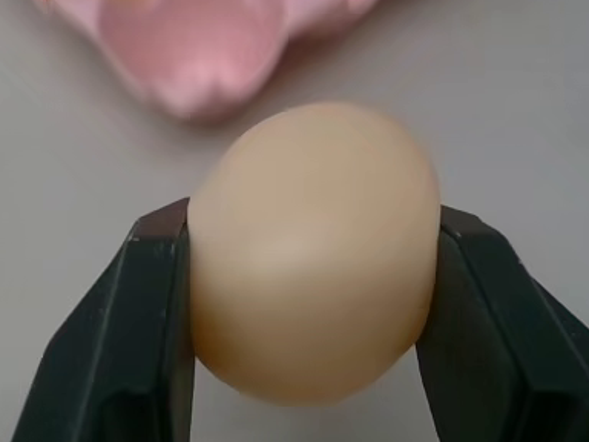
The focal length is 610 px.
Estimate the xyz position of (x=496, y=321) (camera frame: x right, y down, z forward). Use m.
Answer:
(0.023, 0.011, 0.071)

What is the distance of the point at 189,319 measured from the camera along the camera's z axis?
0.266 feet

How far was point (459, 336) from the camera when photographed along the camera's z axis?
0.077m

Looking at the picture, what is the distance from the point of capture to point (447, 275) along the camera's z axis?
82 millimetres

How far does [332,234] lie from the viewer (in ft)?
0.257

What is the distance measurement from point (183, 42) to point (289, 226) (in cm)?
11.7

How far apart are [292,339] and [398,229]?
0.020 m

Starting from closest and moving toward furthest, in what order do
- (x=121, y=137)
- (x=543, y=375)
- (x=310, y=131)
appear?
1. (x=543, y=375)
2. (x=310, y=131)
3. (x=121, y=137)

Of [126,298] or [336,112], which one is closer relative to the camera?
[126,298]

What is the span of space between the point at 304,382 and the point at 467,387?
2.1 centimetres

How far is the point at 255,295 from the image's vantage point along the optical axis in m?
0.078

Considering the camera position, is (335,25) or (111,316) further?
(335,25)

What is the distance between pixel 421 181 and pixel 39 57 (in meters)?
0.149

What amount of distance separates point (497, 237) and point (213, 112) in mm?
108

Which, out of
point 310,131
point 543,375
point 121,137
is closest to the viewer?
point 543,375

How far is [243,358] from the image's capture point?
82mm

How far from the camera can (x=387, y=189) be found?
0.275 ft

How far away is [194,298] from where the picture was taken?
8.2 cm

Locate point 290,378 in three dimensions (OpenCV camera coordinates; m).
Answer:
(-0.001, 0.021, 0.082)

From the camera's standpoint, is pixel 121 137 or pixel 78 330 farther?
pixel 121 137

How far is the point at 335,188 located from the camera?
0.269 ft

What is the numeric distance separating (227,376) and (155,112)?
0.113 meters

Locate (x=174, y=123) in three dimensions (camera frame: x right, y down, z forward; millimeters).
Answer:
(-36, -29, 176)
